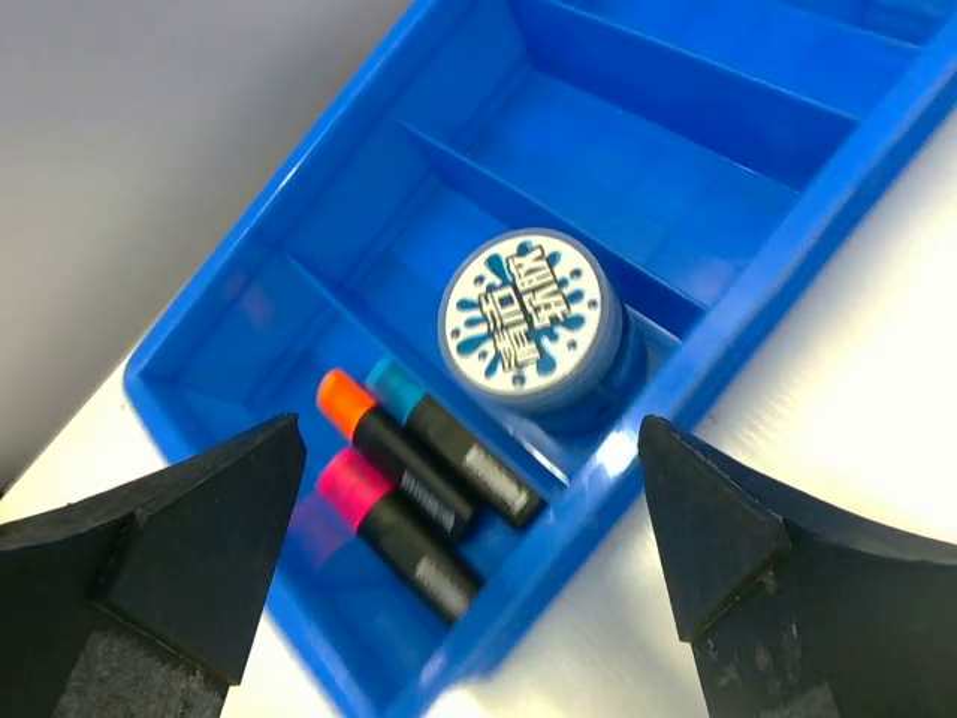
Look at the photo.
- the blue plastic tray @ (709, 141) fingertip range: 7.7 inches
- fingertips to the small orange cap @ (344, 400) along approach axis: 3.3 inches
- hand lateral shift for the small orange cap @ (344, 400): Left: 2.6 inches
